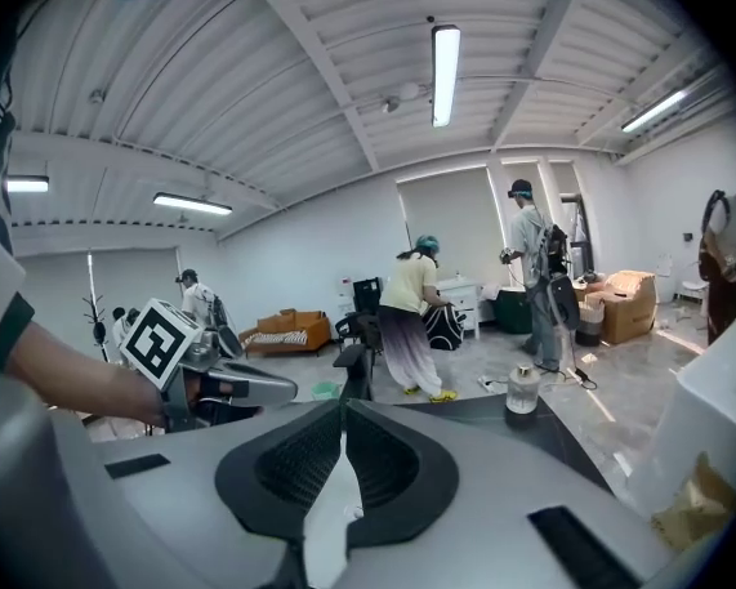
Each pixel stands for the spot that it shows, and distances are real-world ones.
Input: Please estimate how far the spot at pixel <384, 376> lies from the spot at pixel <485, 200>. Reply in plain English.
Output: Best guess: 3.04 meters.
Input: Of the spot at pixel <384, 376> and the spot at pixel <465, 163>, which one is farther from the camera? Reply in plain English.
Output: I'd go with the spot at pixel <465, 163>.
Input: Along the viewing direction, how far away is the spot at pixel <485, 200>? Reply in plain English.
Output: Its depth is about 2.78 meters.
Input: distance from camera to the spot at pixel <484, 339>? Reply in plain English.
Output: The depth is 2.38 meters.
